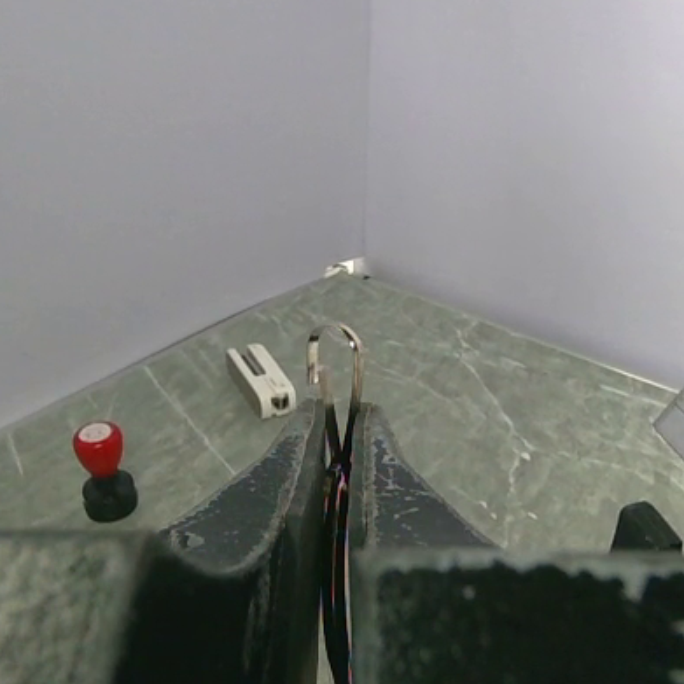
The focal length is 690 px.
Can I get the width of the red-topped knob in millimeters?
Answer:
33mm
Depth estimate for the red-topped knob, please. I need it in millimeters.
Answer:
506mm
